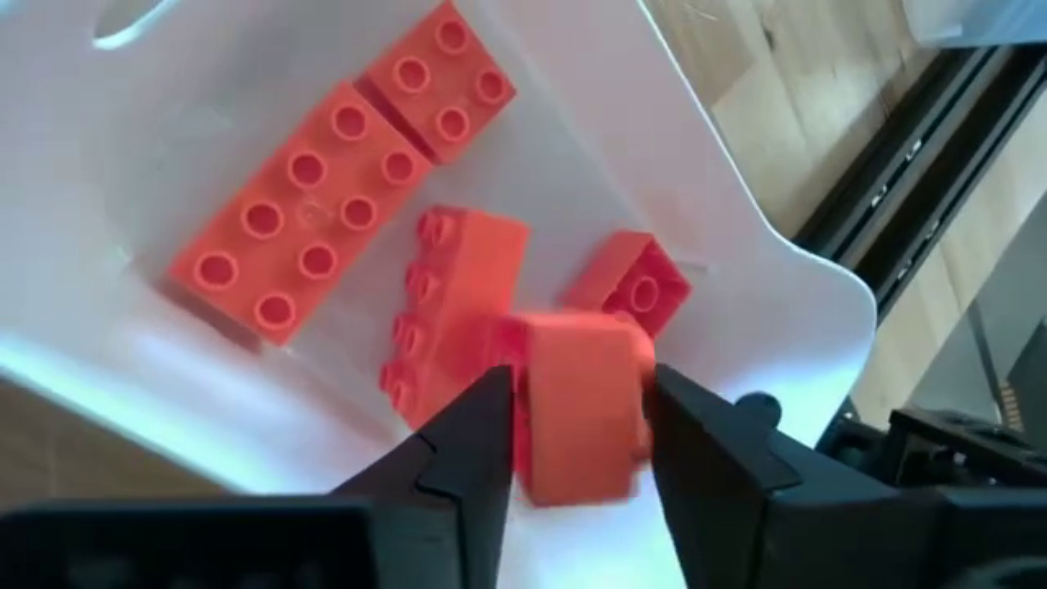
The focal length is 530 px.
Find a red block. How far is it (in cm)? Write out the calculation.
Pixel: (630, 280)
Edge pixels: (593, 259), (671, 318)
Span in pixels = √((671 − 593)² + (318 − 259)²) = 98 px
Actual span ≈ 3.7 cm
Depth = focal length × actual span ÷ span in pixels = 530 × 3.7 ÷ 98 = 20.0 cm
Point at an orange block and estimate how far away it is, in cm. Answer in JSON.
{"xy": [463, 270], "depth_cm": 14.5}
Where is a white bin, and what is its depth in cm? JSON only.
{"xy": [148, 116], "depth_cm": 13.3}
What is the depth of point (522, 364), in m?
0.100
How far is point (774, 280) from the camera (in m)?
0.191
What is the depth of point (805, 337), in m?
0.187
